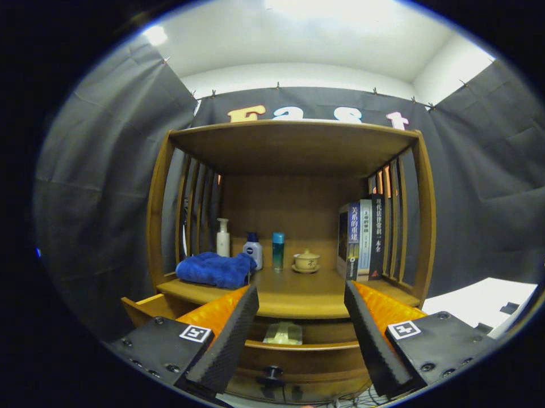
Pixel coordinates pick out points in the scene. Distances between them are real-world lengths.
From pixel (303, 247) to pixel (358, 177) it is 36.9 centimetres.
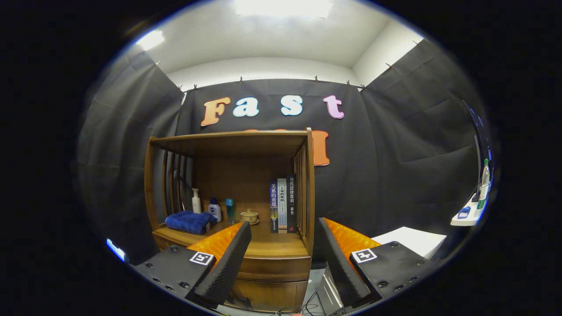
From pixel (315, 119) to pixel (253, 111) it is 54.8 centimetres.
